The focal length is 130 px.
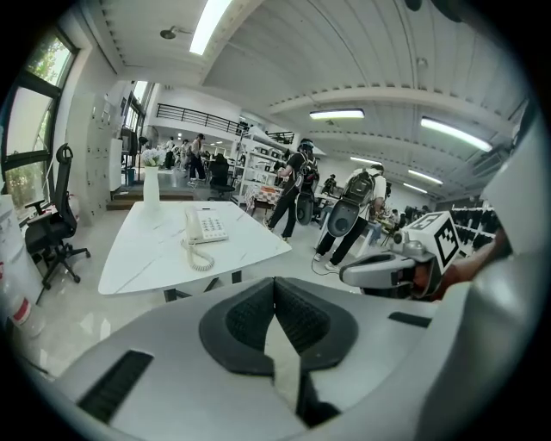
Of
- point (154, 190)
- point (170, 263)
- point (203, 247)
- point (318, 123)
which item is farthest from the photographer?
point (318, 123)

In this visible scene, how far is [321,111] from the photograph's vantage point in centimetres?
212.3

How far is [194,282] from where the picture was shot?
310 mm

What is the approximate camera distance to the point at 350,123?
270.8 cm

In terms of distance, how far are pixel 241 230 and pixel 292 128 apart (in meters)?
4.697

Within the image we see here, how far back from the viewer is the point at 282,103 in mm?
2712

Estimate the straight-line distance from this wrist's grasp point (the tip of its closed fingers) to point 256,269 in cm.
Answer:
144.0

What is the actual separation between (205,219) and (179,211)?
0.263 m

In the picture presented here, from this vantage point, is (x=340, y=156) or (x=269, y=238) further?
(x=340, y=156)

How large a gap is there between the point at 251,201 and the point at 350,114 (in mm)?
2537

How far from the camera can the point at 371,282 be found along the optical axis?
0.455 feet

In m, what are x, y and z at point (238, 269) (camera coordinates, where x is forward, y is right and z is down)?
(0.405, -0.121, 0.169)

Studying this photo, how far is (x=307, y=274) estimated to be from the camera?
1.552 metres

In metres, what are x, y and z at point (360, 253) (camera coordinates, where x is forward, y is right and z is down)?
(1.651, 1.243, 0.515)

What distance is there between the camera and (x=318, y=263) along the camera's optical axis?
1819mm

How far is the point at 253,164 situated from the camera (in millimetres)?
3624

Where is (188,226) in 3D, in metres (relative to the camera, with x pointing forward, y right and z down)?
(0.466, -0.348, 0.032)

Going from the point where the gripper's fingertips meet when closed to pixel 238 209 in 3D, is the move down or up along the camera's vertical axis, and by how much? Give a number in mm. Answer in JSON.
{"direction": "up", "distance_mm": 116}

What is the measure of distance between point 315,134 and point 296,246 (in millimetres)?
4236

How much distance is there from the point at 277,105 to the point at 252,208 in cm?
290.5

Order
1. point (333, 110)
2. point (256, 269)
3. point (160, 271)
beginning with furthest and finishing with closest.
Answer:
point (333, 110)
point (256, 269)
point (160, 271)

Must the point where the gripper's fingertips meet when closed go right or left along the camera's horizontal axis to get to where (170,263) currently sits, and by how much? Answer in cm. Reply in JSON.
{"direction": "left", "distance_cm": 32.7}

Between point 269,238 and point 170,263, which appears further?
point 269,238

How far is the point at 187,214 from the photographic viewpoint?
0.501m

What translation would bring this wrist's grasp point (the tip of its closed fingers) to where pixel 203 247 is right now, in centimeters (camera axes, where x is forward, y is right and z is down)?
(33.2, -27.2, 5.6)

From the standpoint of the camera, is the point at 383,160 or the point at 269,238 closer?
the point at 269,238

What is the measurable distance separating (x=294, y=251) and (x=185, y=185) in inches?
129.08
